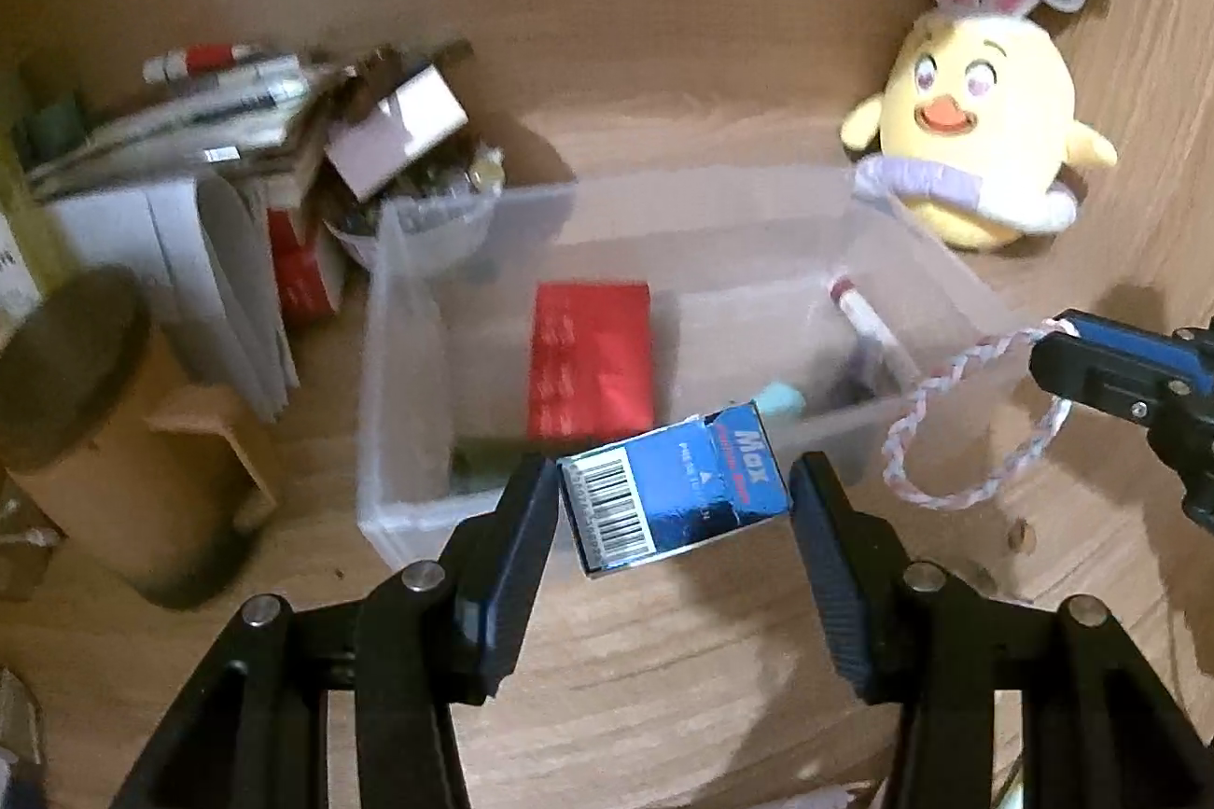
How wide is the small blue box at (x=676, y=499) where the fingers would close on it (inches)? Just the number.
1.1
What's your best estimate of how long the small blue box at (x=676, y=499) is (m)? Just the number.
0.046
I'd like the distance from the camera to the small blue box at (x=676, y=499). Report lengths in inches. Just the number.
4.6
